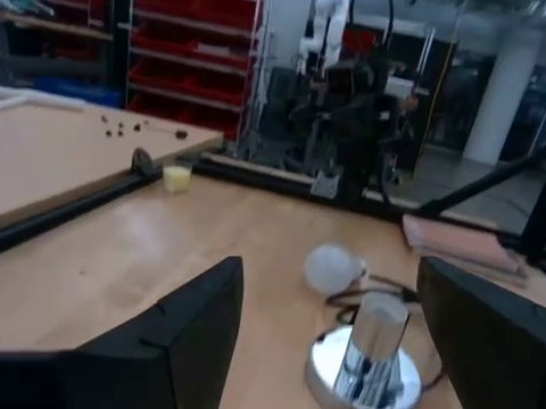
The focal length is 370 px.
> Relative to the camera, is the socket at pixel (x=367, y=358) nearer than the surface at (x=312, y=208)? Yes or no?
yes
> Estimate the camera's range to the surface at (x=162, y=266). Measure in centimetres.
~45 centimetres
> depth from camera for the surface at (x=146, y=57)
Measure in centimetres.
~320 centimetres
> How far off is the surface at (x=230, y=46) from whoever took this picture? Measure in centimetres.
~302 centimetres
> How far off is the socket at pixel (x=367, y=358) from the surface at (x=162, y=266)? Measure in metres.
~0.26 metres
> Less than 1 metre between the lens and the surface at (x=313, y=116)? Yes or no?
yes
